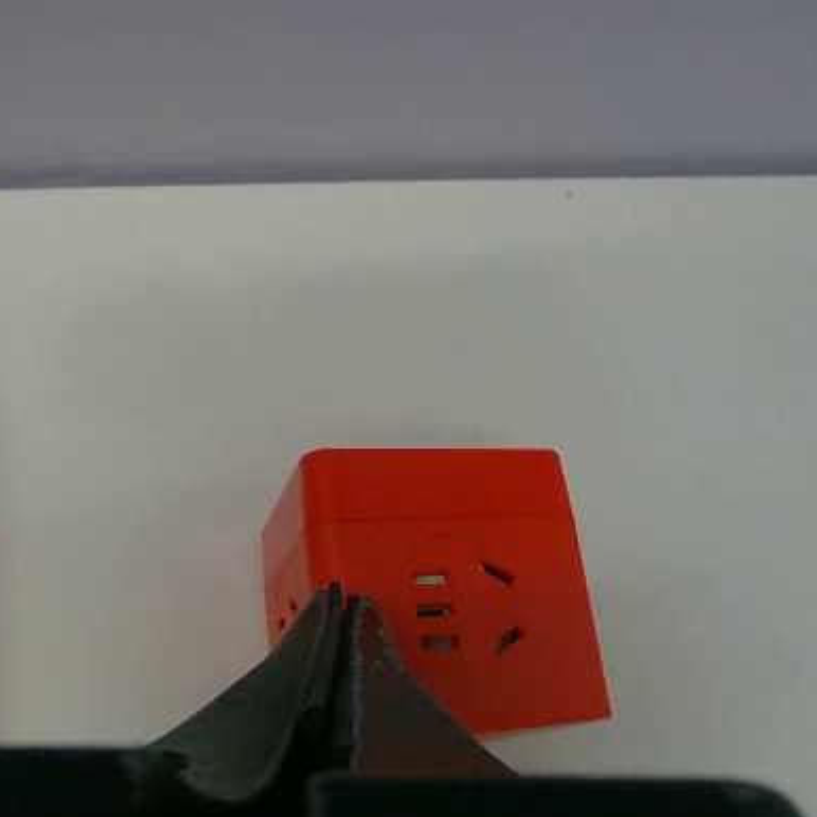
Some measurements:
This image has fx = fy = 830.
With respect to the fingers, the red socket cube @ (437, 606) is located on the right.
